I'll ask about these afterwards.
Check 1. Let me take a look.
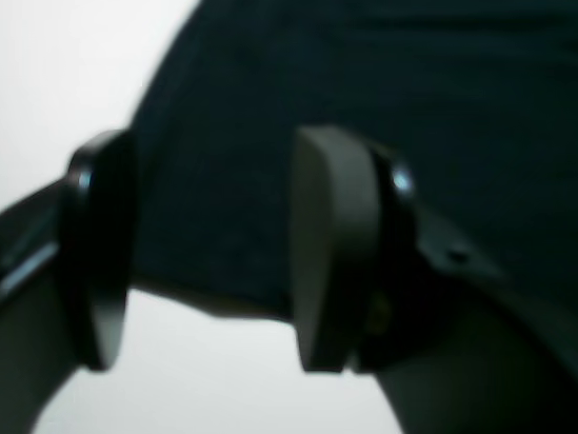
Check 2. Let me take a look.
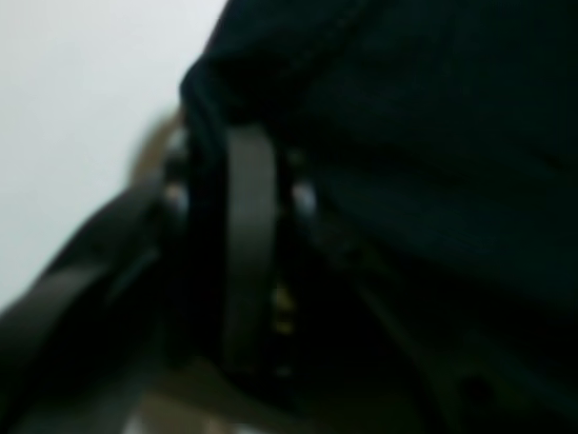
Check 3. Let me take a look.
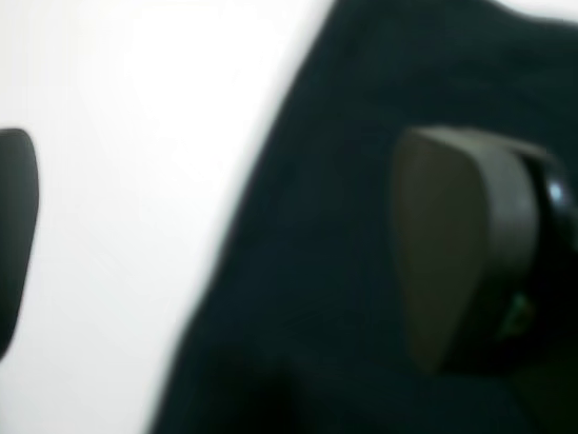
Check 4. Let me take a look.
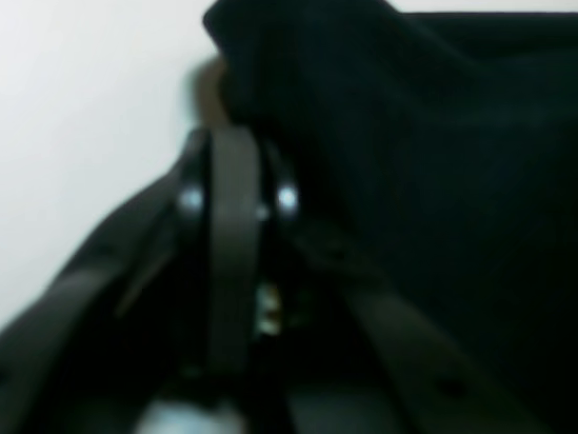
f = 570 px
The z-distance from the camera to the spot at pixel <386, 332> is 7.6 cm.
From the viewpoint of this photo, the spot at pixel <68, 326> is 6.8 cm away.
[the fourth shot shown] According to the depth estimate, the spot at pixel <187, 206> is 9.6 cm from the camera.
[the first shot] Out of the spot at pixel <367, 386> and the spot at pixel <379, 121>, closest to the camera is the spot at pixel <367, 386>.
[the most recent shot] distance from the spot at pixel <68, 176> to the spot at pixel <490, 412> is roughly 8.4 cm
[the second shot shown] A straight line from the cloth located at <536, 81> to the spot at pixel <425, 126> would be 3.2 cm long.
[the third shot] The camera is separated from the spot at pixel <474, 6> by 27.5 cm.
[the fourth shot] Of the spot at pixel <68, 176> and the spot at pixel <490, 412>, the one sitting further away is the spot at pixel <68, 176>.
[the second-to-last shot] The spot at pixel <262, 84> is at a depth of 26.2 cm.
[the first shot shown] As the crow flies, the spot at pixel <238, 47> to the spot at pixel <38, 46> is 9.1 cm.
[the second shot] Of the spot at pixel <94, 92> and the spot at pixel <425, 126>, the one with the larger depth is the spot at pixel <425, 126>.
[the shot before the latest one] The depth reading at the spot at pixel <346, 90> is 25.8 cm.
